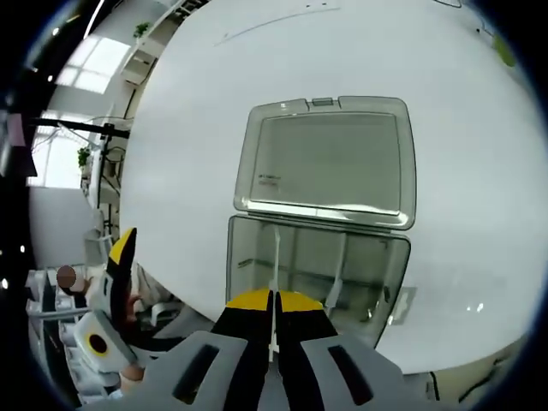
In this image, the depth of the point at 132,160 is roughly 43.5 centimeters.
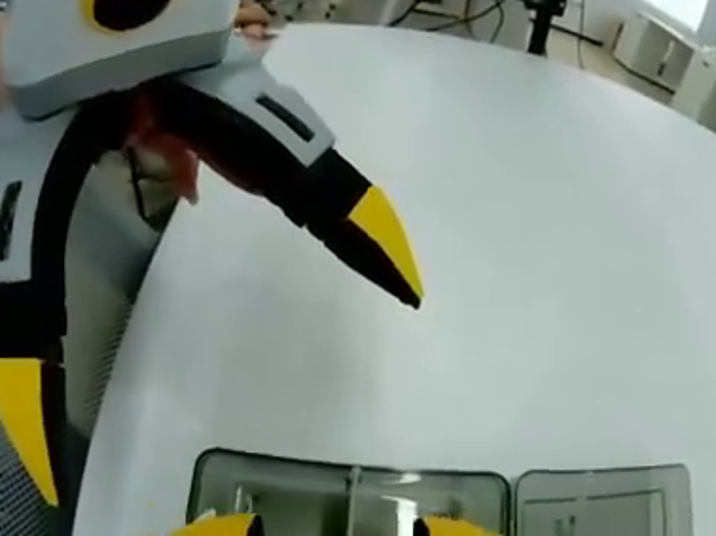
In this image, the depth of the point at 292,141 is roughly 14.0 centimeters.
